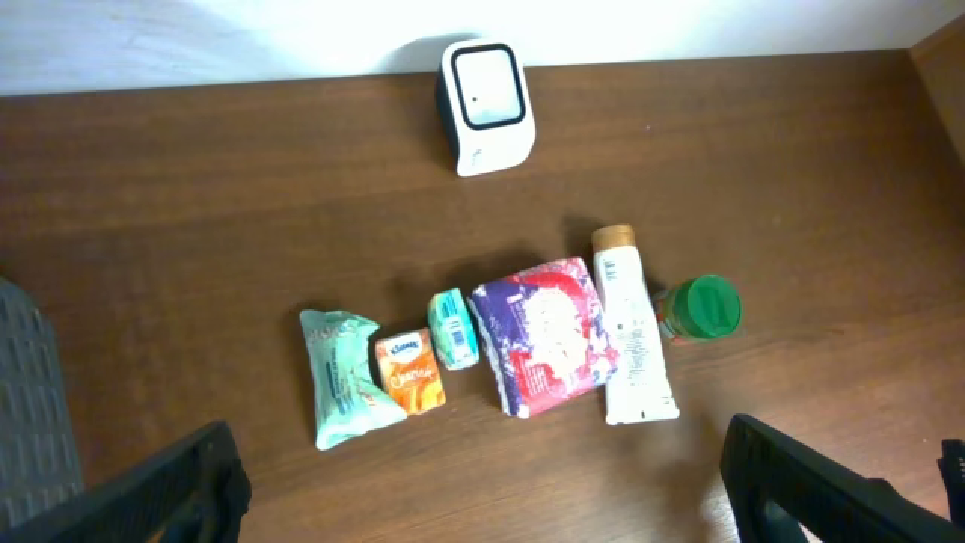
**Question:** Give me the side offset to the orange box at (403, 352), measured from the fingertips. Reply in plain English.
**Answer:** Roughly 7.8 cm left.

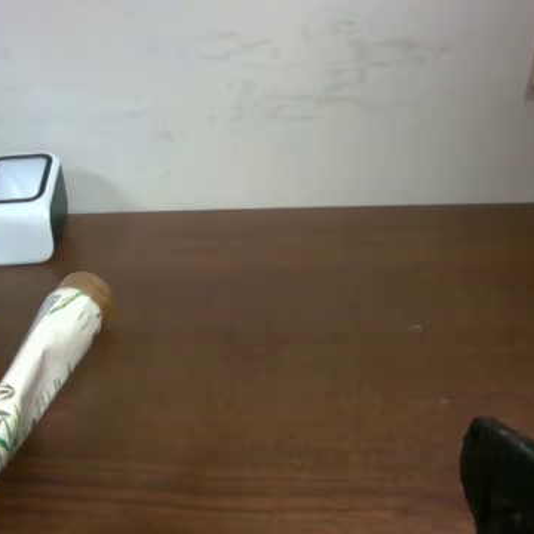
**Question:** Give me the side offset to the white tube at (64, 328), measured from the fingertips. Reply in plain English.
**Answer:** Roughly 10.7 cm left.

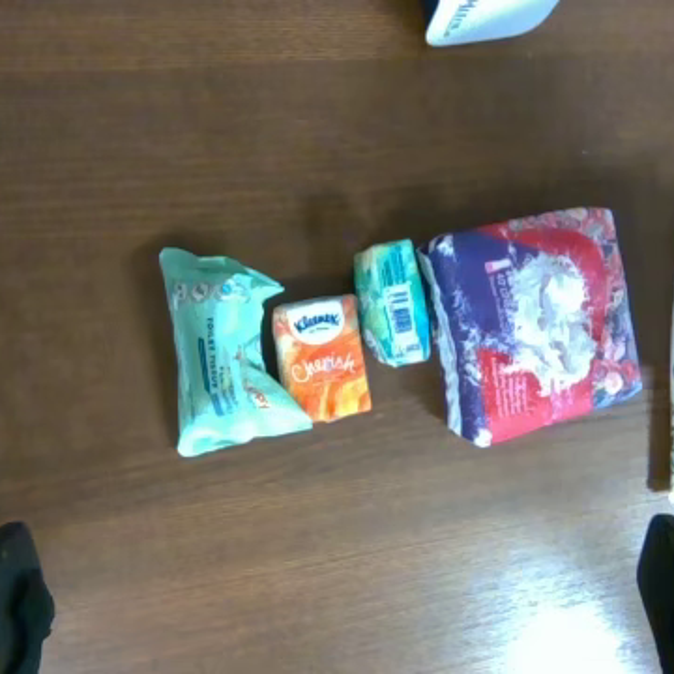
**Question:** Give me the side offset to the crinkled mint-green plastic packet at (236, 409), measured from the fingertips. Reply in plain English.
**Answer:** Roughly 6.3 cm left.

